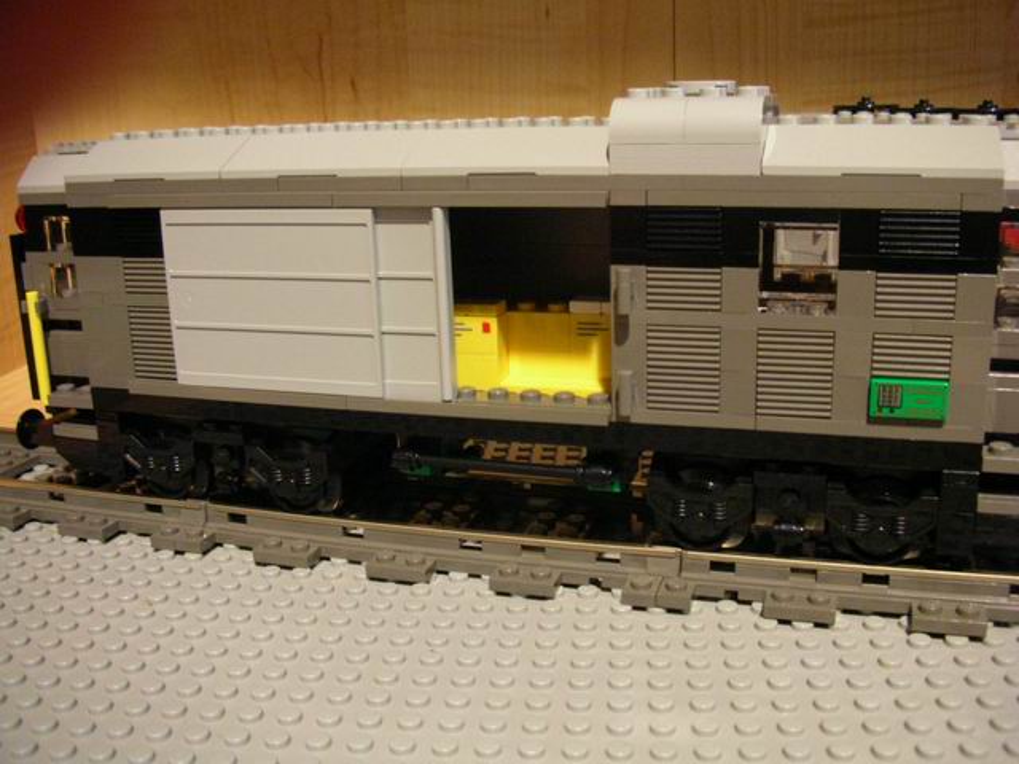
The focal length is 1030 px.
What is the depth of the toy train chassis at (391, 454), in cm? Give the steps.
Opposite edges: (57, 448), (974, 506)
Actual size ≈ 24.3 cm
Apparent size = √((974 - 57)² + (506 - 448)²) = 919 px
Distance from the camera = focal length × actual size / apparent size = 1030 × 24.3 / 919 = 27.2 cm
